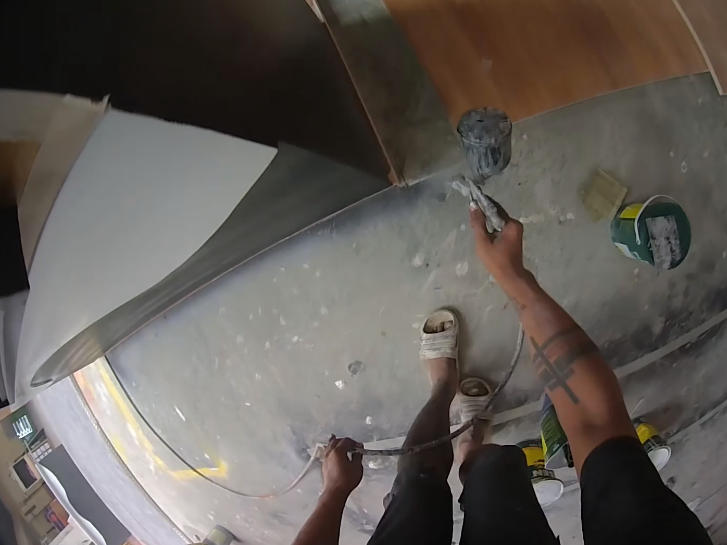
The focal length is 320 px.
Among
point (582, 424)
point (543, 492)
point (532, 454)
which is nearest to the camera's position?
point (582, 424)

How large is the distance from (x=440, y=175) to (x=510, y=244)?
0.431m

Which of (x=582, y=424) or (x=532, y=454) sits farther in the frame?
(x=532, y=454)

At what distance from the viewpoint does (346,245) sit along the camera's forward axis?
3.062ft

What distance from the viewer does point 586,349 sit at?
323 millimetres

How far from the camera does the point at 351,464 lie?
0.544 m

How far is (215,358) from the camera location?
1135 millimetres

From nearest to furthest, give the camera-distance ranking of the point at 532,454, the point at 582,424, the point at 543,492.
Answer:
the point at 582,424 < the point at 543,492 < the point at 532,454

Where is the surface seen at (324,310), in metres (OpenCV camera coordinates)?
(-0.123, 0.116, 0.983)

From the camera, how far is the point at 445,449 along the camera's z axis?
603 mm

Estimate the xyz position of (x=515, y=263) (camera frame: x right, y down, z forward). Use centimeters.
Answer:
(23.5, -1.4, 45.5)

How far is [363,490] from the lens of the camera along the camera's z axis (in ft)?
3.591

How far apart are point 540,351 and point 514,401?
0.640 metres

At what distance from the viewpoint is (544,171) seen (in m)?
0.751

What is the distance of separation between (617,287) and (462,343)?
520 mm

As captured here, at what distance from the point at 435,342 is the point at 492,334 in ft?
0.588

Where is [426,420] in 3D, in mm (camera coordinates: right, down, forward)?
(137, 349, 683)

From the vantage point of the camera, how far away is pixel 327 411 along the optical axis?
106.4 cm

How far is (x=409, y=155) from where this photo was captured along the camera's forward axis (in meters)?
0.831

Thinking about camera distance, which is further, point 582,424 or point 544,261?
point 544,261

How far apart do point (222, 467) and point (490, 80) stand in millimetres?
1965

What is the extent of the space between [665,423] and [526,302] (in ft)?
3.829
